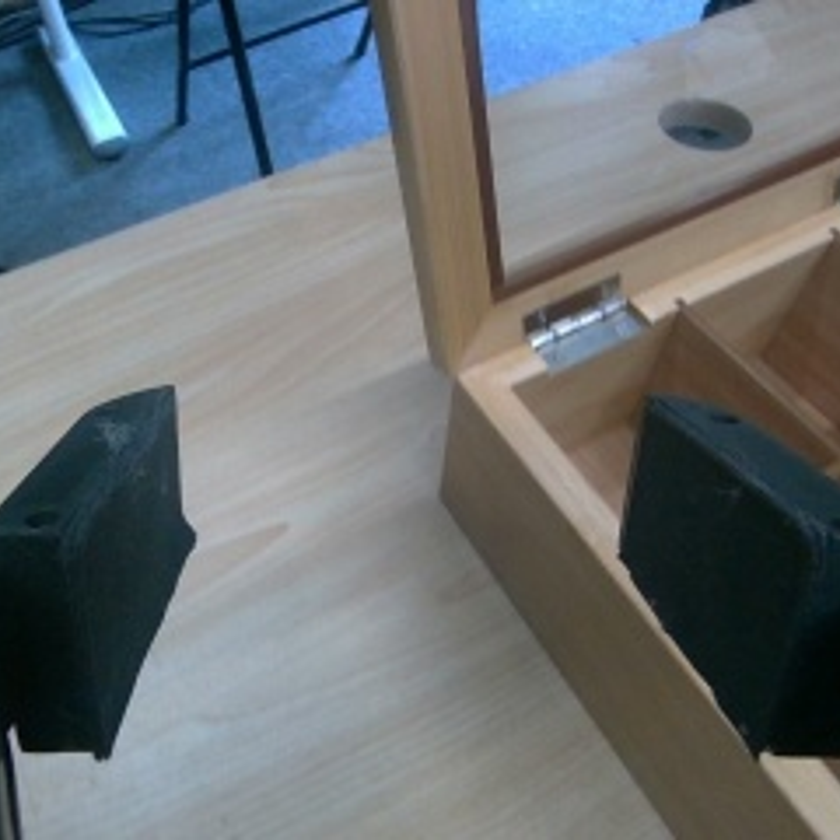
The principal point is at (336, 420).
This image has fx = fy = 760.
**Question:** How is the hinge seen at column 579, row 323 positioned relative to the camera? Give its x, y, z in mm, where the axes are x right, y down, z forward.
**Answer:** 77, -31, 241

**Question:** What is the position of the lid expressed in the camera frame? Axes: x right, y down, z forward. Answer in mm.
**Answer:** 82, -76, 236

